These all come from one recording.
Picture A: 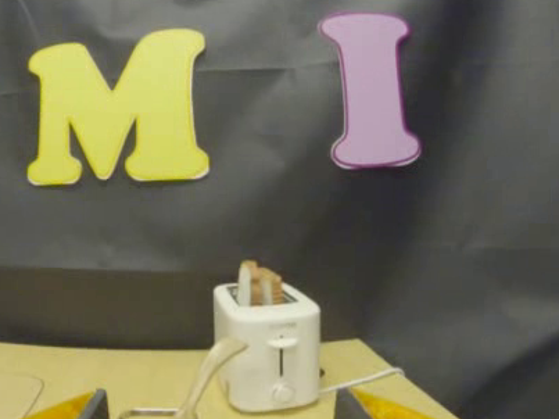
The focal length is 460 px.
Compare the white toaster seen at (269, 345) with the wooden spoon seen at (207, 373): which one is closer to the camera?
wooden spoon
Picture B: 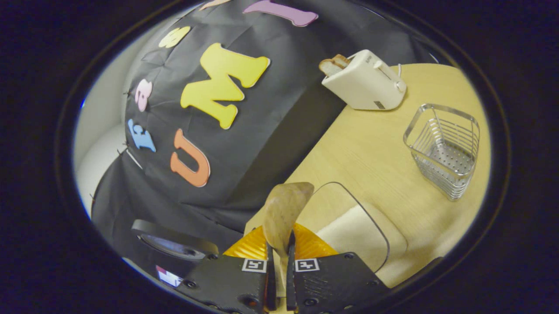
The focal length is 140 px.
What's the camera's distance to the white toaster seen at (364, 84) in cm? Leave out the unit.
23.6
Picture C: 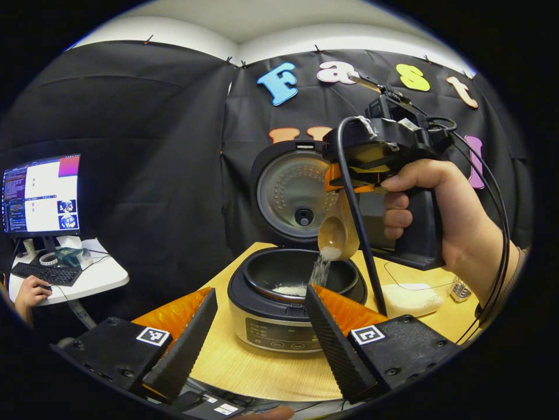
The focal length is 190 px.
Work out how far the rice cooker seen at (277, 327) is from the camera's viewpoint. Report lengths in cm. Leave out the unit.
18.1
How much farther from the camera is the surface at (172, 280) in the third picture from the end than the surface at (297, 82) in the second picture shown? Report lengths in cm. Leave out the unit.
35.4
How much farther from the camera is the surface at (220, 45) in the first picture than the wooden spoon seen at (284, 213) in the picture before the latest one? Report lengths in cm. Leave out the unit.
69.4
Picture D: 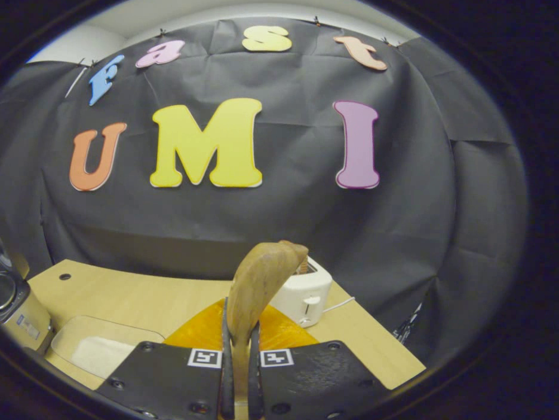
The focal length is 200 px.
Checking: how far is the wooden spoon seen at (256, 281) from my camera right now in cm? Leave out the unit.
8.9
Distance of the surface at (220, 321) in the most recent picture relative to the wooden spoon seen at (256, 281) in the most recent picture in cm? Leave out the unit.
3.9
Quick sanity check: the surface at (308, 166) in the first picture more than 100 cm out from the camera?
Nope.
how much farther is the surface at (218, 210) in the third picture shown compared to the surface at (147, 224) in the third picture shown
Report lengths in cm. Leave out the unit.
26.1
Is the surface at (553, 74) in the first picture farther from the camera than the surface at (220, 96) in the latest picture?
Yep.
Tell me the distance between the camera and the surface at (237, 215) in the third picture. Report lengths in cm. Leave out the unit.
95.3
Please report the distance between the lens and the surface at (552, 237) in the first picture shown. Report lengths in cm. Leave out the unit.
73.4
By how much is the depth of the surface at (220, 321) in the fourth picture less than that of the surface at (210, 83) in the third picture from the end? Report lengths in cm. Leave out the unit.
34.3
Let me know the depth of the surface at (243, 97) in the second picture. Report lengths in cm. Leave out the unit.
47.4
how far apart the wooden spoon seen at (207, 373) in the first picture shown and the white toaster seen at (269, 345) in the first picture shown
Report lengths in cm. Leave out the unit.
15.8
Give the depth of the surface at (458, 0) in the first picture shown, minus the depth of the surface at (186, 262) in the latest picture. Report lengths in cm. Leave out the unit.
19.5
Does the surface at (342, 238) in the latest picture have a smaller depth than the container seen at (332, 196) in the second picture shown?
Nope.
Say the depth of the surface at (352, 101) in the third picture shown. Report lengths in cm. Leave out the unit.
69.9
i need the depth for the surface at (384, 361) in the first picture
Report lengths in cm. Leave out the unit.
74.0
